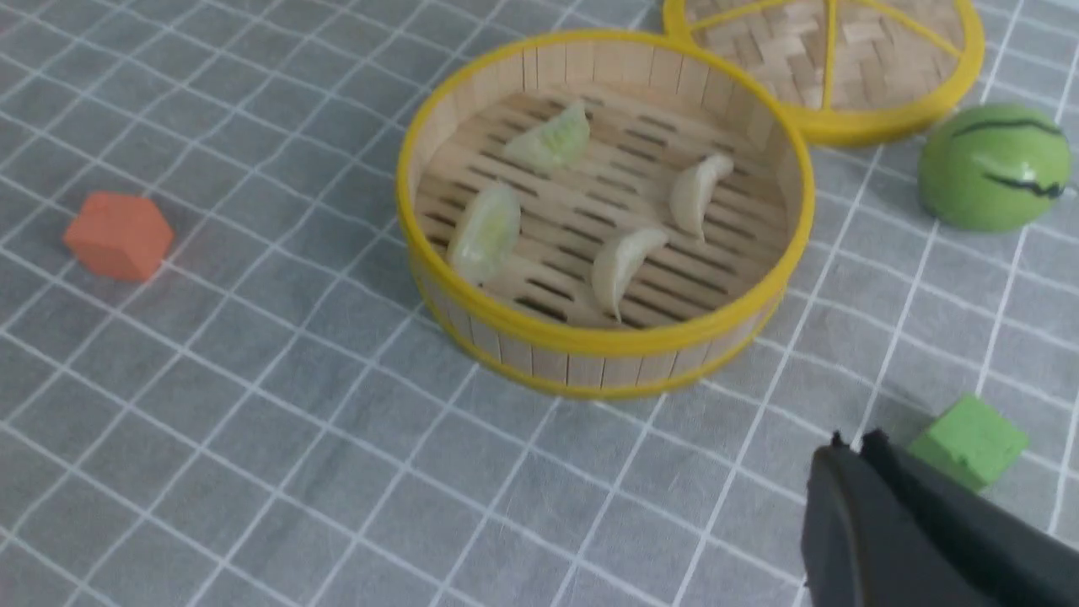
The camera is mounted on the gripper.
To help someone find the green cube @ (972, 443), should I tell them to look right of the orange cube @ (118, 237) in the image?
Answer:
yes
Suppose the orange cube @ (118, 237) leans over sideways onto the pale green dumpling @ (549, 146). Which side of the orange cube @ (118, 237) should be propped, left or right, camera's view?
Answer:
right
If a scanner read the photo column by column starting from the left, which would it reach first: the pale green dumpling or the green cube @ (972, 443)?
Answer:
the pale green dumpling
